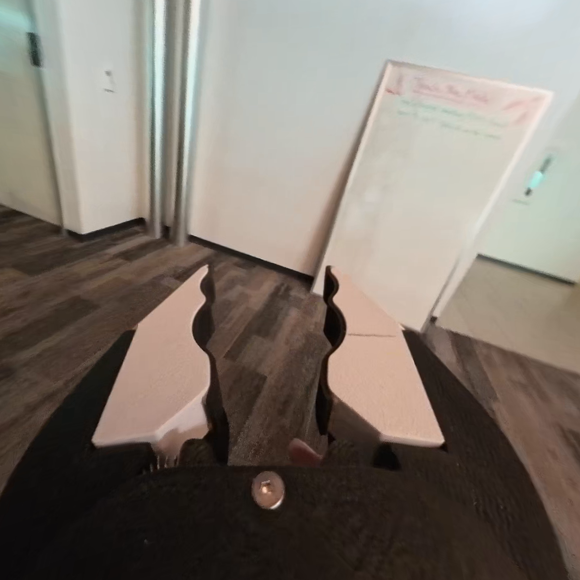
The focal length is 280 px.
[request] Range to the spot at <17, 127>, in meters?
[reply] 1.887 m
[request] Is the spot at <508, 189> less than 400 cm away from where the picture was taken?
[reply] Yes
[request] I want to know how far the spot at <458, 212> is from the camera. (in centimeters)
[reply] 187.3 cm
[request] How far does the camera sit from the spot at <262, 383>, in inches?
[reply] 53.6 in
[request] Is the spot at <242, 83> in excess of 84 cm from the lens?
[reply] Yes
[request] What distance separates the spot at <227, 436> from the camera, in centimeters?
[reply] 108.7 cm
